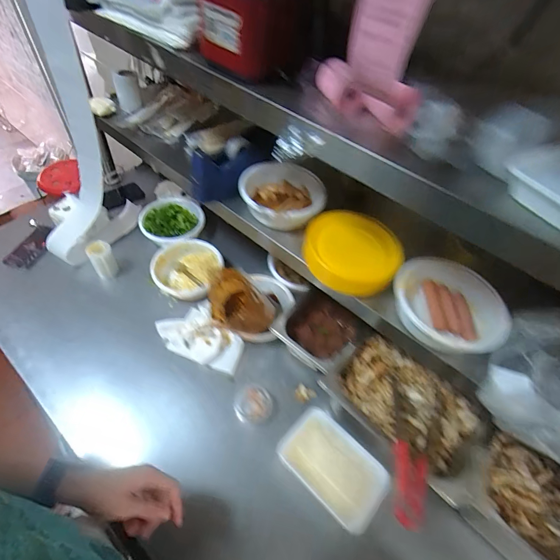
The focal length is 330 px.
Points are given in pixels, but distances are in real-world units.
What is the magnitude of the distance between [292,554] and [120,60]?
1.433 metres

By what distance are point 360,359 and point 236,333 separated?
10.57 inches

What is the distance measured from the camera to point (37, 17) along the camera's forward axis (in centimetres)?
65.8

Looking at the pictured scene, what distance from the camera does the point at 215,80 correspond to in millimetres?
507

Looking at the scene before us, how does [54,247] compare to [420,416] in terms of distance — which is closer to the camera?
[420,416]

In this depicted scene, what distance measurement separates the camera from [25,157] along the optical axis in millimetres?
2216

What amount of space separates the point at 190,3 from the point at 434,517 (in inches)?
38.82

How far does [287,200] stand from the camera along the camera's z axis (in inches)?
27.67

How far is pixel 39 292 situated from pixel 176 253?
0.342 m

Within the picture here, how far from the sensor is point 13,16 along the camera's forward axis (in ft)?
5.757

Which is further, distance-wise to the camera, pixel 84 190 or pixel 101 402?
pixel 84 190

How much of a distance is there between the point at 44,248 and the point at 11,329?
0.247m

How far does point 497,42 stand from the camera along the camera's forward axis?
18.63 inches

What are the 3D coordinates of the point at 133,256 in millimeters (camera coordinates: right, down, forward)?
(-422, -69, 955)

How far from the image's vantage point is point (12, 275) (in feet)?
2.761

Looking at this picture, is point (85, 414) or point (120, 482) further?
point (85, 414)

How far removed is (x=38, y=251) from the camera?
34.81 inches

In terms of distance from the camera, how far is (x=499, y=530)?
0.497 meters

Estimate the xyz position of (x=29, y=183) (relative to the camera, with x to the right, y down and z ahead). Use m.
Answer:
(-1.609, -0.624, 2.133)

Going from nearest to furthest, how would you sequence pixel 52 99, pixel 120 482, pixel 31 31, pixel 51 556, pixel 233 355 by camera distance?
pixel 51 556
pixel 120 482
pixel 233 355
pixel 31 31
pixel 52 99

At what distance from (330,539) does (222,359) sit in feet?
1.241

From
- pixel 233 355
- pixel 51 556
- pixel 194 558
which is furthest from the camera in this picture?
pixel 233 355

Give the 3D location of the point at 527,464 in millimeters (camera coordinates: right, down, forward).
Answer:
(473, 353, 635)
